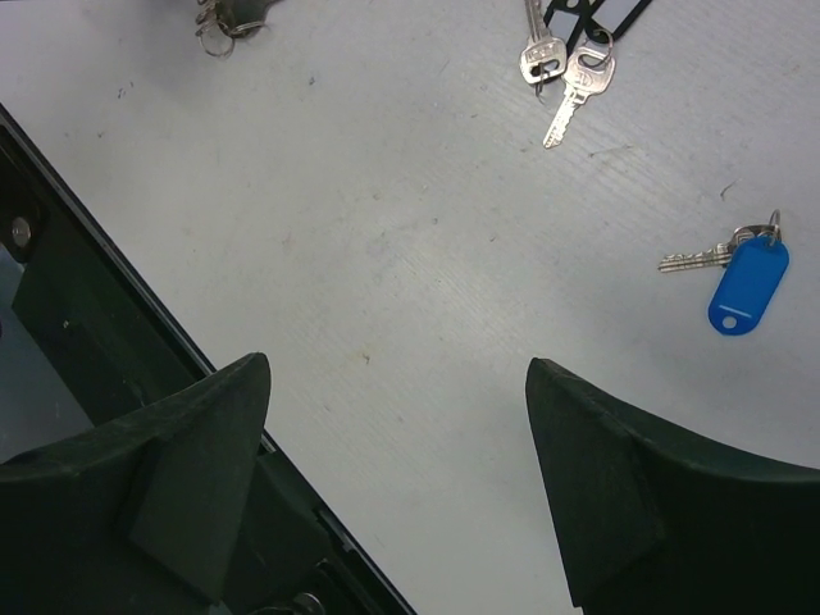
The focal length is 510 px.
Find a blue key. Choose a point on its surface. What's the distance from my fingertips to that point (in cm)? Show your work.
Where the fingertips would meet: at (397, 369), depth ~ 14.9 cm
Blue key: at (759, 263), depth ~ 23.4 cm
Ahead = object depth - fingertip depth = 23.4 - 14.9 = 8.5 cm
Right of the fingertips ~ 16.8 cm
Down from the fingertips ~ -3.9 cm
Distance = sqrt(ahead**2 + right**2 + down**2) = sqrt(8.5**2 + 16.8**2 + (-3.9)**2) = 19.2 cm
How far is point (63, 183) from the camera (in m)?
0.470
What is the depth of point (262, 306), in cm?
37.5
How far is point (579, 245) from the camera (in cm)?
27.2
